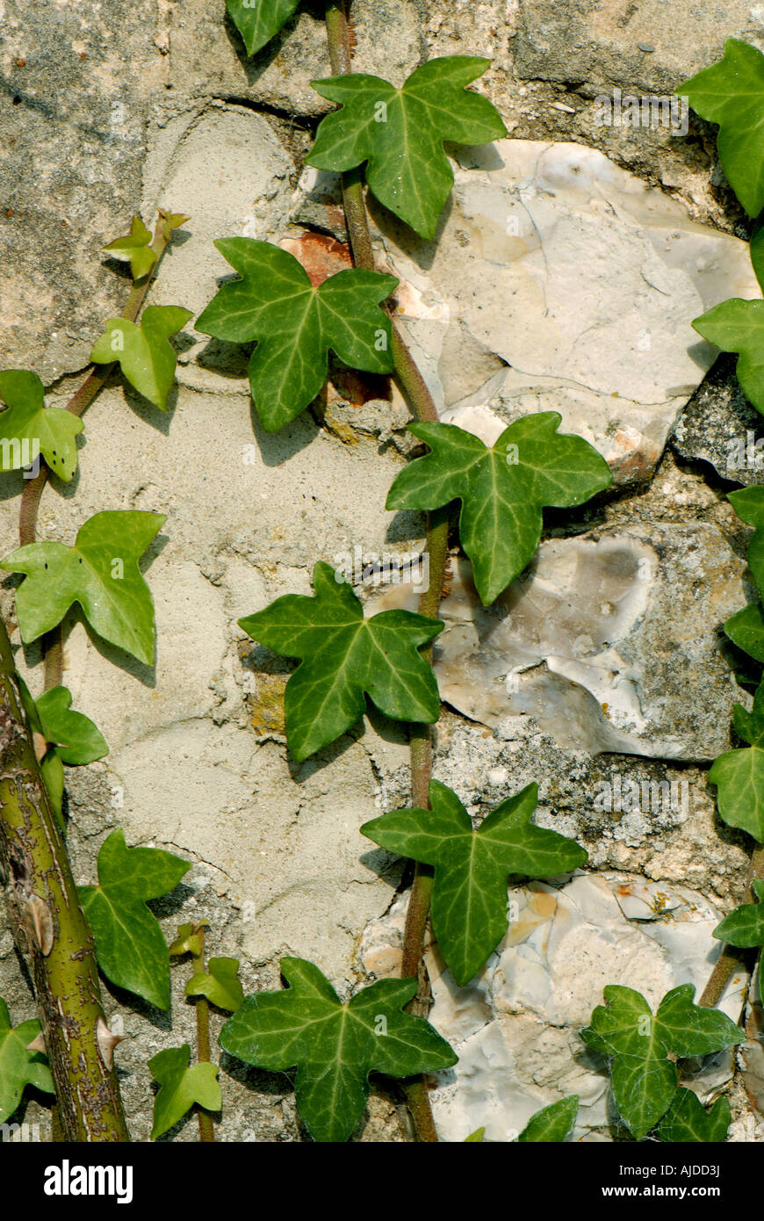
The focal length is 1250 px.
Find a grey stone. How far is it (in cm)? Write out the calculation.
Position in the image: (563, 298)
Edges: (313, 188), (713, 360)
Size in pixels = sqrt((713 - 313)^2 + (360 - 188)^2) = 435 px
True size ≈ 10.4 cm
Depth = focal length * true size / size in pixels = 1250 * 10.4 / 435 = 29.9 cm
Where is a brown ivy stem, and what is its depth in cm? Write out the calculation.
Position in the image: (77, 409)
Edges: (44, 688), (162, 215)
Size in pixels = sqrt((162 - 44)^2 + (688 - 215)^2) = 487 px
True size ≈ 11.5 cm
Depth = focal length * true size / size in pixels = 1250 * 11.5 / 487 = 29.5 cm
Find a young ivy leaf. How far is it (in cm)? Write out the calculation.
Position in the image: (335, 1042)
Edges: (222, 1029), (457, 1058)
Size in pixels = sqrt((457 - 222)^2 + (1058 - 1029)^2) = 237 px
True size ≈ 5.4 cm
Depth = focal length * true size / size in pixels = 1250 * 5.4 / 237 = 28.5 cm
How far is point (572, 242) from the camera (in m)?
0.297
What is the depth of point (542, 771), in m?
0.299
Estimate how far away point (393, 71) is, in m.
0.296
